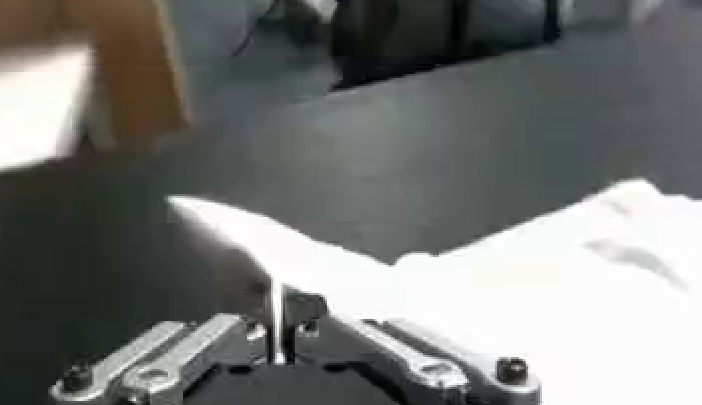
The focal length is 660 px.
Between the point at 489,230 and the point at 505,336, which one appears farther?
the point at 489,230

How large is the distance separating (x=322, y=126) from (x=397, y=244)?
19.6cm

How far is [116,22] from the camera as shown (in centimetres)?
106.8

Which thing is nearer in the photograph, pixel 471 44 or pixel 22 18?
pixel 22 18

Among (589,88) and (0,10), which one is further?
(0,10)

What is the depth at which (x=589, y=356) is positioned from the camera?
0.311m

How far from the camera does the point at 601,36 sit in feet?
2.216

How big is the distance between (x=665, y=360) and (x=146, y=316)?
26.8 centimetres

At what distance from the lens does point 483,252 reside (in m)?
0.393

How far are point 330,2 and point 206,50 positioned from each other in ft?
2.578

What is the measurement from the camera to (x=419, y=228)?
44.2 cm

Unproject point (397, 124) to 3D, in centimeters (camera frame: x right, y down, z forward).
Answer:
(3.8, -6.7, 57.6)

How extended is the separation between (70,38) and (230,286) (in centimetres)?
83.8

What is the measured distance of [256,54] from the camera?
11.459 feet

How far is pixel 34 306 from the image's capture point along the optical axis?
41.3 cm

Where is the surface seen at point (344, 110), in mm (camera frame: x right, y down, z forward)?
(-8, -86, 615)

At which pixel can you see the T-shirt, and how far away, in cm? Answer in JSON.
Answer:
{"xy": [647, 338], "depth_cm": 32.6}

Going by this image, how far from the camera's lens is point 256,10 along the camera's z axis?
4.215 metres
